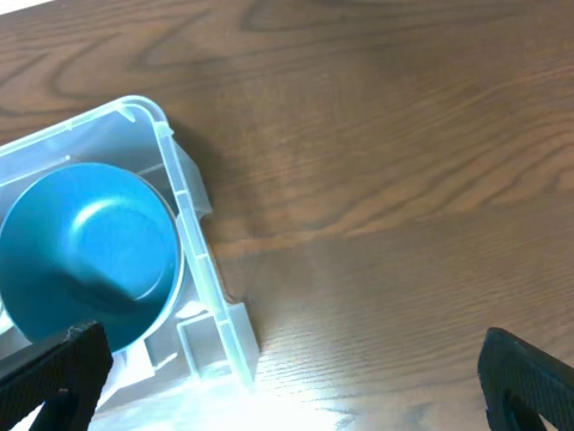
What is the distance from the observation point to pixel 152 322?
34.3 centimetres

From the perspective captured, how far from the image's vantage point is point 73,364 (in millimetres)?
84

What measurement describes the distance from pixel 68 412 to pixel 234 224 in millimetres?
340

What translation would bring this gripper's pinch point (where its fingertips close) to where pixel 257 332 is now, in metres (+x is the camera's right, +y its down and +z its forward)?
(-0.031, 0.089, 0.317)

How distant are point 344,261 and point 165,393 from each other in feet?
0.780

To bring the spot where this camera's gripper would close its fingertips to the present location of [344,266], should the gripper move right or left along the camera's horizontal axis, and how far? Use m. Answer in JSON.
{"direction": "right", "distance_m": 0.061}

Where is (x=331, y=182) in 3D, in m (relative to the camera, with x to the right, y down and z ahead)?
(0.048, -0.035, 0.415)

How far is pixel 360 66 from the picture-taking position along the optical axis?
0.421 metres

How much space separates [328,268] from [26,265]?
289 mm

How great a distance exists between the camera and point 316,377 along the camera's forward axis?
40.1cm

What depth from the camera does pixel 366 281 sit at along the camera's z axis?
0.404 metres

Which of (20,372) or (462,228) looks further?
(462,228)

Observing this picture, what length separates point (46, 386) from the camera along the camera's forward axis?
0.247ft

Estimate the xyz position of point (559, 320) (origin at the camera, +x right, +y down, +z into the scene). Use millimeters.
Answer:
(271, 104, 382)

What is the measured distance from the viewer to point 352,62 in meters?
0.423

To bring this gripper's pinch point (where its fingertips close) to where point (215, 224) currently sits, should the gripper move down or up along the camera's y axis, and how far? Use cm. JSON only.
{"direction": "up", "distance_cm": 2.5}

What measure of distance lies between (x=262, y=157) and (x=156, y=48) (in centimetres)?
18.1

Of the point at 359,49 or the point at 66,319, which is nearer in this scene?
the point at 66,319

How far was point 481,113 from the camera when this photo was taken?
0.405m

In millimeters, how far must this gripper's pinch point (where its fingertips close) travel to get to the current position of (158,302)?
316

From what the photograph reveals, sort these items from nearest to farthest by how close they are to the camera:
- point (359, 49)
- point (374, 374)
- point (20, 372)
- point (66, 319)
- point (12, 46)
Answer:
point (20, 372), point (66, 319), point (374, 374), point (359, 49), point (12, 46)

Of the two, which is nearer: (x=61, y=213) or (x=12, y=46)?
(x=61, y=213)

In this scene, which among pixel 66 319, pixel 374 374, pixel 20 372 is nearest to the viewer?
pixel 20 372

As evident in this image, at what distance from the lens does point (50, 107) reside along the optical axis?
45.4cm

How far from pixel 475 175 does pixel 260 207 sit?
22.8 centimetres

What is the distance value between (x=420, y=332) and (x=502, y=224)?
0.455ft

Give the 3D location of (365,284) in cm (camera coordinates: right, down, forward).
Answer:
(8.2, 7.1, 40.4)
